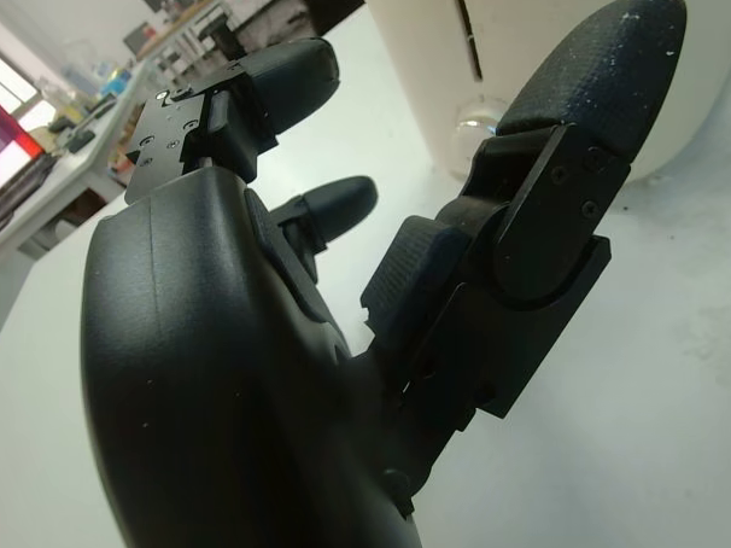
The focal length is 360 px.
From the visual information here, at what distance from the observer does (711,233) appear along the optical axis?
16.0 centimetres

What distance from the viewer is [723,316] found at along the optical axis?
0.143m

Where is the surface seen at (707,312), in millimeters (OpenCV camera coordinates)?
(139, 15, 146)

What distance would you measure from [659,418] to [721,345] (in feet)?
0.124

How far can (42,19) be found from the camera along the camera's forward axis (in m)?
2.450

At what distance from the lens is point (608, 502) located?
129mm

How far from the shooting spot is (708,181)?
0.569 ft

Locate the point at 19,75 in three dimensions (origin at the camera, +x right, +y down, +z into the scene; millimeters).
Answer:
(-2702, -1549, 2625)

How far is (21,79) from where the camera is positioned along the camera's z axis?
103.78 inches

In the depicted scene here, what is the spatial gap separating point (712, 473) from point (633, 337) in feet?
0.172

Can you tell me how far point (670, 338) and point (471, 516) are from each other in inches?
4.22

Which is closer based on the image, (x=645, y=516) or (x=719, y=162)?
(x=645, y=516)

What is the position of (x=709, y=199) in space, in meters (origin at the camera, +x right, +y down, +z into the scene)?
(0.163, -0.035, 0.169)

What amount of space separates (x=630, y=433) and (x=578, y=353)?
35 mm

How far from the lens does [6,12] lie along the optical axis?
7.866ft

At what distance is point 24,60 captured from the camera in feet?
8.468

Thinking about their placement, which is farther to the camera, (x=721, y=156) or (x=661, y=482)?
(x=721, y=156)

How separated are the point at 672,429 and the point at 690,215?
10.1 centimetres

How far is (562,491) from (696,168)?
0.170 meters

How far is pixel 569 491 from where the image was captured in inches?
5.33
